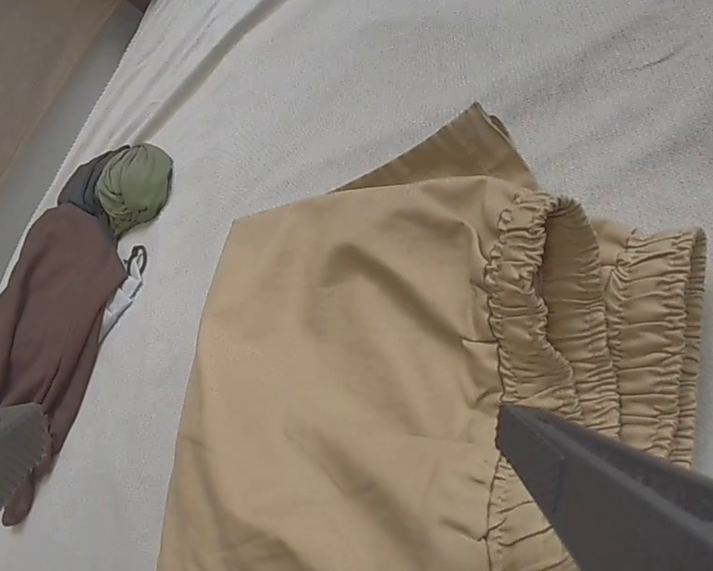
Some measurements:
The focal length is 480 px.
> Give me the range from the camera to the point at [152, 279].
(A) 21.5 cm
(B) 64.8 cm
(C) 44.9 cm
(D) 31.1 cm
(C) 44.9 cm
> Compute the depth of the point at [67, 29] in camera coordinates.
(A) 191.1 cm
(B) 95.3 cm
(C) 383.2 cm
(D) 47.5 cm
(B) 95.3 cm
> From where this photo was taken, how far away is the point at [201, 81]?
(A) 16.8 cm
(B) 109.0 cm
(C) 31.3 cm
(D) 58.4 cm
(D) 58.4 cm
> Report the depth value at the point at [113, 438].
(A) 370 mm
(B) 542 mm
(A) 370 mm
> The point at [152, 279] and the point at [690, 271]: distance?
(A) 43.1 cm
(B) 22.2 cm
(A) 43.1 cm
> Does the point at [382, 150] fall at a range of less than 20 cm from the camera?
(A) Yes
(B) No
(B) No
